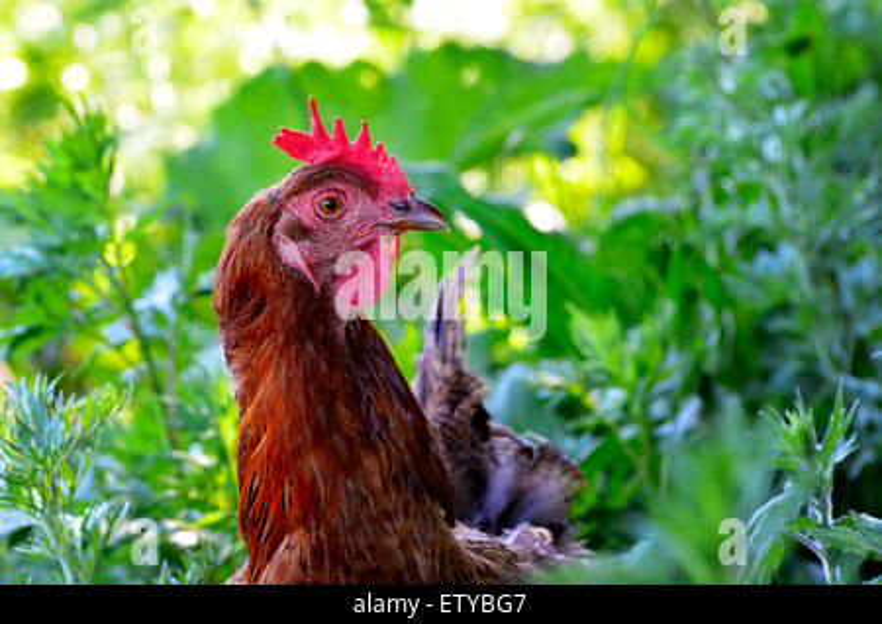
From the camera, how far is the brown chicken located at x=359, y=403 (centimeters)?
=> about 52 cm
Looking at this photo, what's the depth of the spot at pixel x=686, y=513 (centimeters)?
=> about 46 cm
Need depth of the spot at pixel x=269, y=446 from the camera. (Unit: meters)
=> about 0.52 m
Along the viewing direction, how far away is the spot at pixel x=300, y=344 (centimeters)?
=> about 51 cm
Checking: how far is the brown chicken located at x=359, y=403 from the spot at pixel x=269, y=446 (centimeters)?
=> about 4 cm
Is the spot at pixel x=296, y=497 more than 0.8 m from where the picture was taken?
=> no
